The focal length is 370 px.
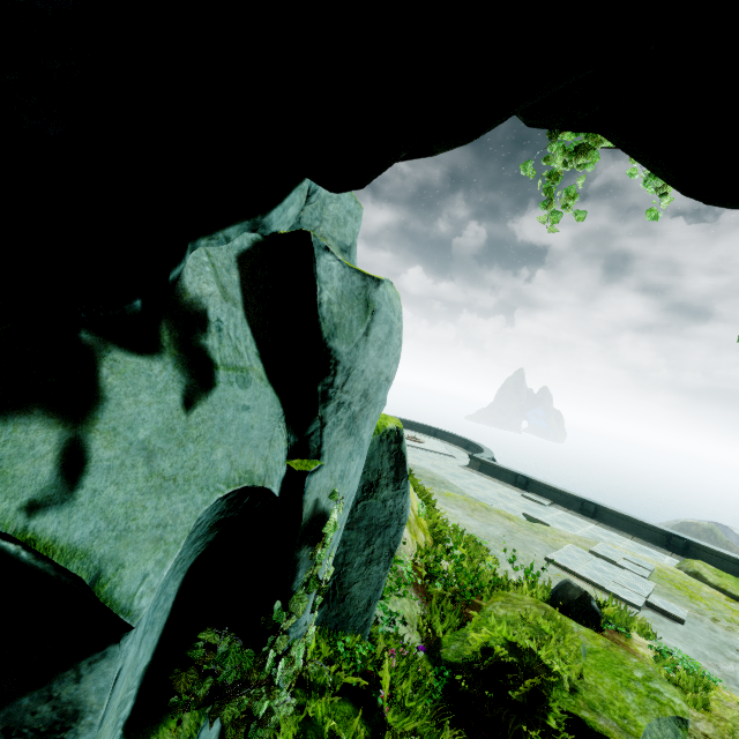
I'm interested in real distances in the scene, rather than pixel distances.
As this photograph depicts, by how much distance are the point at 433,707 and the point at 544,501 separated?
18.8 meters

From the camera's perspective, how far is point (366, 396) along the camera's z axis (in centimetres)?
374

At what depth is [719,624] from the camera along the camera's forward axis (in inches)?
385

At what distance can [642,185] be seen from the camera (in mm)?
3410

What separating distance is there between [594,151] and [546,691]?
5.95m

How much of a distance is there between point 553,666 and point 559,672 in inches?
13.8

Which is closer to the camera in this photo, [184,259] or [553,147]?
[184,259]

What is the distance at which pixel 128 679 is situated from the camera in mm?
2273

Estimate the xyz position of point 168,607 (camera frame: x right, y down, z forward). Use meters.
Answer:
(-1.40, 1.66, 2.57)

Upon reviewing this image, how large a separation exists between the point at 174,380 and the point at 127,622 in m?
1.18

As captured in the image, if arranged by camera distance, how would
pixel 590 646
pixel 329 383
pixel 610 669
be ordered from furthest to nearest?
pixel 590 646, pixel 610 669, pixel 329 383

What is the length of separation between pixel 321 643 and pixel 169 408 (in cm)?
367

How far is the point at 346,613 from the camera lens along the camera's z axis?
14.9 ft

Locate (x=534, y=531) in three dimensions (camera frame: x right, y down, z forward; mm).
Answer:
(6005, 5920, 13484)

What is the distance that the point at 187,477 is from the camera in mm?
2117

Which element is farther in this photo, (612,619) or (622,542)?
(622,542)

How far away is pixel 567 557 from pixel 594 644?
6.97 meters

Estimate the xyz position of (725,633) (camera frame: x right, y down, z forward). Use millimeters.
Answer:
(9038, 6694, 9375)

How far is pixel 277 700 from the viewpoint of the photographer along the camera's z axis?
128 inches

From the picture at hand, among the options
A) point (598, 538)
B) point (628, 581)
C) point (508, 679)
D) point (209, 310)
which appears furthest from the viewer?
point (598, 538)

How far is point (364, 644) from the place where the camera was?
14.9 ft

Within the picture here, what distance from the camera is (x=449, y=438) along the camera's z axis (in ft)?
111

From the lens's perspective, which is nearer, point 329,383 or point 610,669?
point 329,383
